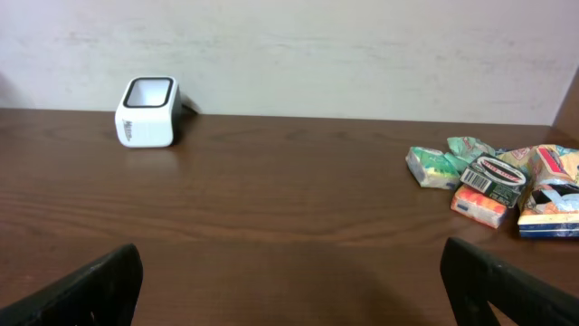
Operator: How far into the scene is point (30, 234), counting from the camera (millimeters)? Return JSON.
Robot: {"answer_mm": 326}
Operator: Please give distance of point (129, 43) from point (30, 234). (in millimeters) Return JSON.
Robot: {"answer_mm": 375}
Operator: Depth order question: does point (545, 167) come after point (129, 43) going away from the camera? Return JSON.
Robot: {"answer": false}
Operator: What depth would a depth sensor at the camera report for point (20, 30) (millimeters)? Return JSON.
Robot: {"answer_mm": 538}
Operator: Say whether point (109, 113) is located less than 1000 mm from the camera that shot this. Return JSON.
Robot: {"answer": true}
